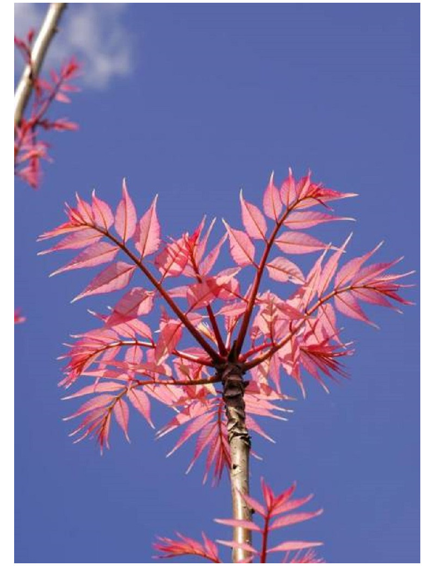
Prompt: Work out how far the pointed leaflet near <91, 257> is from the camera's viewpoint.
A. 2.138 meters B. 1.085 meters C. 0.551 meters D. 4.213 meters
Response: B. 1.085 meters

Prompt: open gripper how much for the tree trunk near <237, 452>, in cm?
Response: 1.7 centimeters.

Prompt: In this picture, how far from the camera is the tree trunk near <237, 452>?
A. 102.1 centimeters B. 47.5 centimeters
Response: A. 102.1 centimeters

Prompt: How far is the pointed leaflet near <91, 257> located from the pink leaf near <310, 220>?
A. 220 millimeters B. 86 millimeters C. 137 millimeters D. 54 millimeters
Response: A. 220 millimeters

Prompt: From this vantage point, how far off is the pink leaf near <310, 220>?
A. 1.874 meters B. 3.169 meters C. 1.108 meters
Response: C. 1.108 meters

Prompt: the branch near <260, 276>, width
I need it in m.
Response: 0.005 meters.

